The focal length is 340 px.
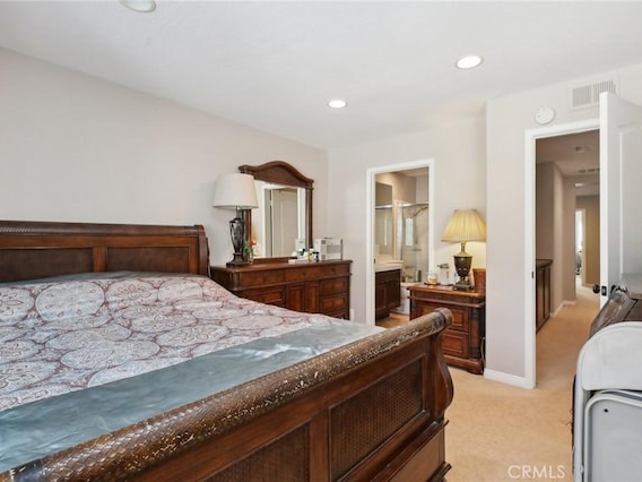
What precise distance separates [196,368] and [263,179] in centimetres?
290

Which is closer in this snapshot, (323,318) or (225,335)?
(225,335)

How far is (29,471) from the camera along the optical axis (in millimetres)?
454

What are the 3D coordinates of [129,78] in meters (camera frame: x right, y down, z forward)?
(-1.46, -1.24, 2.62)

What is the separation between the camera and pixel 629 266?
6.27ft

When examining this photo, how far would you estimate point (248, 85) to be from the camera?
2.70 metres

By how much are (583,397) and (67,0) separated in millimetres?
2723

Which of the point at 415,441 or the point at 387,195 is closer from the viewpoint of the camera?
the point at 415,441

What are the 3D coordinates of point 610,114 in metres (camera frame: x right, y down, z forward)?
(1.59, -0.69, 1.79)

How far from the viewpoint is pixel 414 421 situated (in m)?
1.38

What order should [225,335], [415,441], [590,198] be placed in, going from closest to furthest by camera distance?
[415,441]
[225,335]
[590,198]

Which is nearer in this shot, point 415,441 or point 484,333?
point 415,441

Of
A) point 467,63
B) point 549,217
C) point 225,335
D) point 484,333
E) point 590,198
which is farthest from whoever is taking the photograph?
point 590,198

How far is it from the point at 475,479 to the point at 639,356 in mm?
1386

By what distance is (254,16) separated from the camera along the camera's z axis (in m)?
1.84

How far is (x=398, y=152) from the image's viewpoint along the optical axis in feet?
13.2

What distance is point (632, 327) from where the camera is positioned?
0.78 metres

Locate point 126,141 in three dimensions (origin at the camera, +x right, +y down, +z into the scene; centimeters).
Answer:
(-157, -80, 277)

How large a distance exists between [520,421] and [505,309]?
892 mm

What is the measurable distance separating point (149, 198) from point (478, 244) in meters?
3.16

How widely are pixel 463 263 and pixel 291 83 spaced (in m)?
2.28

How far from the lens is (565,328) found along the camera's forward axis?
446cm

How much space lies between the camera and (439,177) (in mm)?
3671
